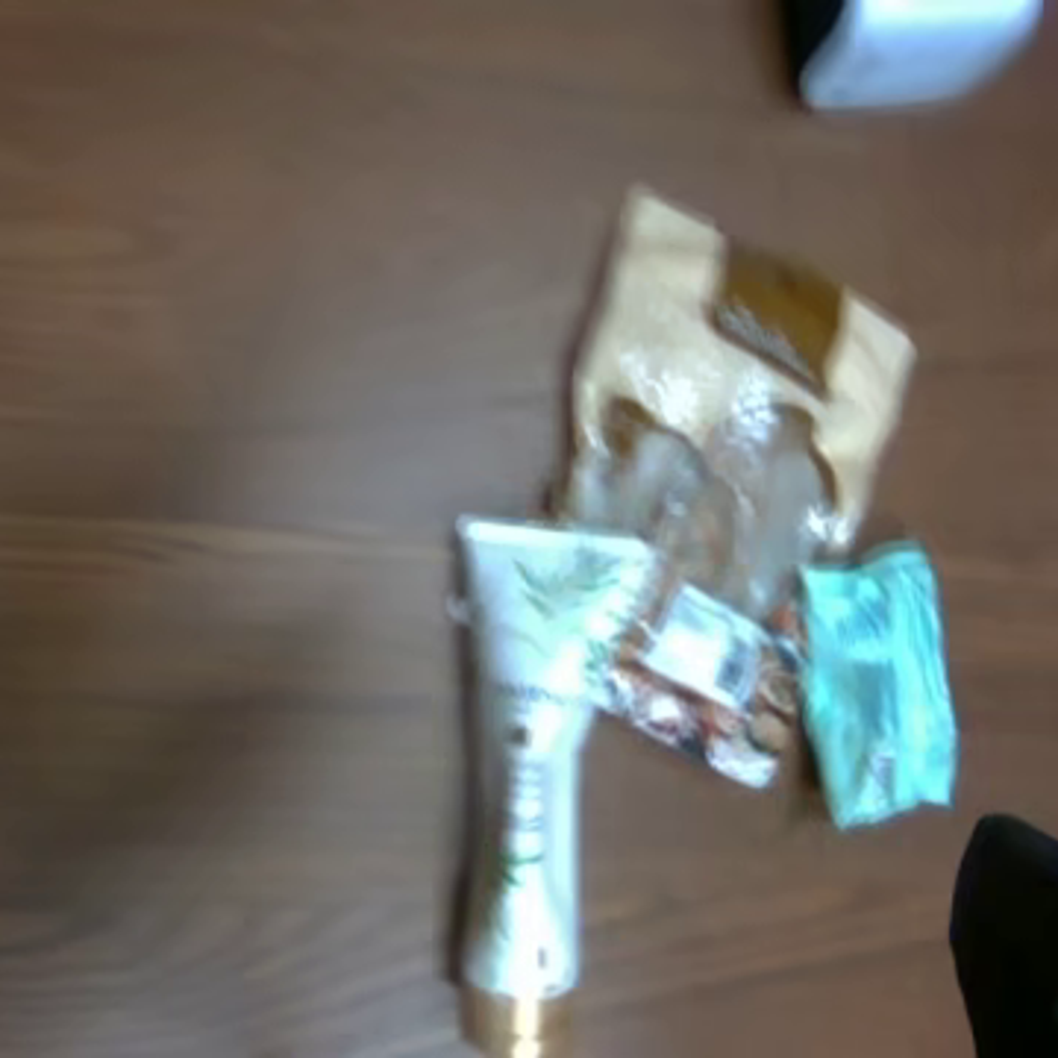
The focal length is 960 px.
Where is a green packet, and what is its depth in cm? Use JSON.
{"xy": [880, 706], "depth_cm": 42.6}
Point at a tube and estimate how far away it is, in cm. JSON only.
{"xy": [553, 583], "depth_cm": 40.3}
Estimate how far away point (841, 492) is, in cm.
44.0
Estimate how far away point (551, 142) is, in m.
0.439
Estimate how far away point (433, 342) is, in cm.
42.8
